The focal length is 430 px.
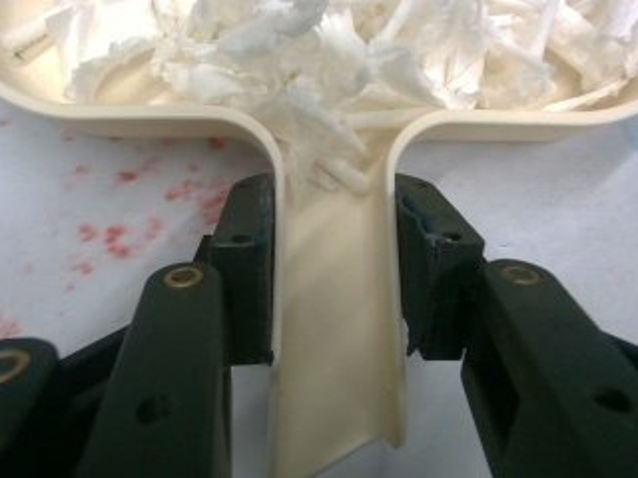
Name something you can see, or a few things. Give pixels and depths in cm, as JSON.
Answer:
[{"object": "pan", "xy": [184, 110], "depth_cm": 8.6}]

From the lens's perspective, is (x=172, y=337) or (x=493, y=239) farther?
(x=493, y=239)

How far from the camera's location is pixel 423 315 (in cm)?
7.7

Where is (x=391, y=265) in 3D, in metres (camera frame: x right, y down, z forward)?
(0.015, 0.006, 0.091)

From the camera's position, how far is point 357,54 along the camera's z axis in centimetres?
10.0

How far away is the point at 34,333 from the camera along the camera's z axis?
0.102m

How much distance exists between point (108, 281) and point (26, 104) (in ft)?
0.142

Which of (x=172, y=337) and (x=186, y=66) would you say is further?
(x=186, y=66)

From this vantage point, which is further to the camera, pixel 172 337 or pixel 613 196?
pixel 613 196

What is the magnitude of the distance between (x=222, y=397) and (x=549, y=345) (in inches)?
1.61

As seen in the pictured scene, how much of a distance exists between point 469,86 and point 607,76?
0.106 ft

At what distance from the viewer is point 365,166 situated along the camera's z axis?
100 millimetres

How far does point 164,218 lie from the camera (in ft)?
0.352

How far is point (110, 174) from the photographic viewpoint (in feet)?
0.354

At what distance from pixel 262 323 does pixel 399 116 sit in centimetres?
5.8

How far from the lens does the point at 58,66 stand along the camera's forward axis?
0.102 metres

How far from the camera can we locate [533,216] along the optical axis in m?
0.113

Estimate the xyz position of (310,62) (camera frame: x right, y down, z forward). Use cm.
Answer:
(-0.2, -4.1, 10.1)
